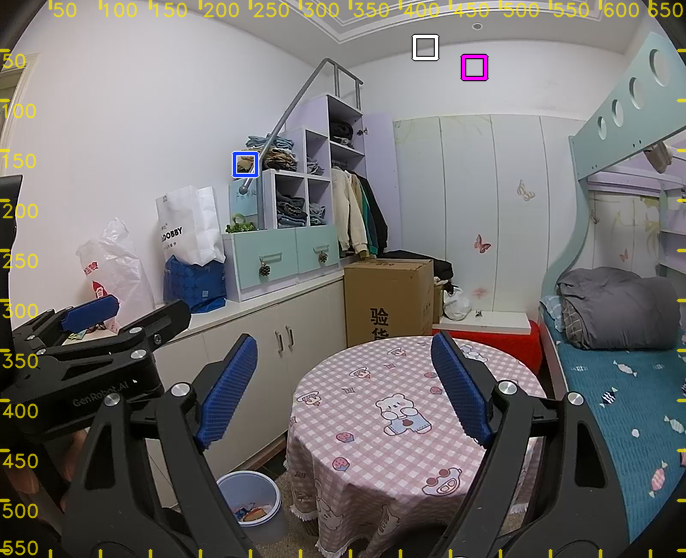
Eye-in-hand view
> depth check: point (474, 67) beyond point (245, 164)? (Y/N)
Y
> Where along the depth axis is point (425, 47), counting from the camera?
163.1 centimeters
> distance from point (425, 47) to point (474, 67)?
48.0 centimeters
